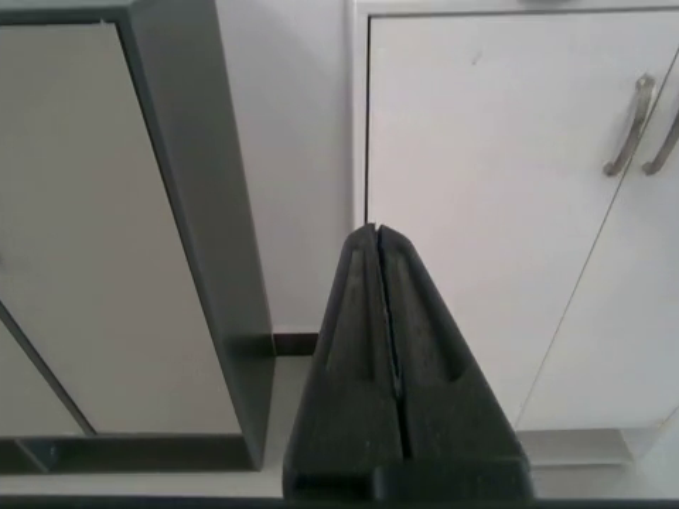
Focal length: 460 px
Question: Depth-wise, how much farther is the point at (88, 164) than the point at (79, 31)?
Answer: 7.4 cm

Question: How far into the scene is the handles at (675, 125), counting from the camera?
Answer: 36.7 cm

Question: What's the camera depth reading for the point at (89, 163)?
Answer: 40.9 cm

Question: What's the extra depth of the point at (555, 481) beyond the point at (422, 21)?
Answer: 48.5 cm

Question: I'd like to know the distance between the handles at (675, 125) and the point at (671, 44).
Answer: 6.6 cm

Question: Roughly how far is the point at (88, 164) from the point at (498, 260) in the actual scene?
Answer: 40.8 cm

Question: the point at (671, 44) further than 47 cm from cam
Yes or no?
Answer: no

